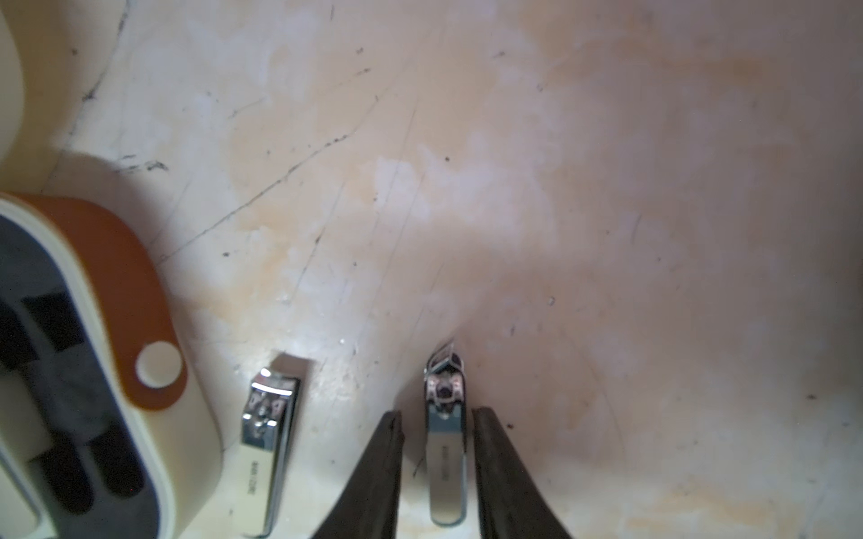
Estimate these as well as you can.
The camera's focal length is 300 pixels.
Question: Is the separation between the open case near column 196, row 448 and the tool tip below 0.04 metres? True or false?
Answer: false

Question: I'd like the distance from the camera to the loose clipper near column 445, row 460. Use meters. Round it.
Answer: 0.09

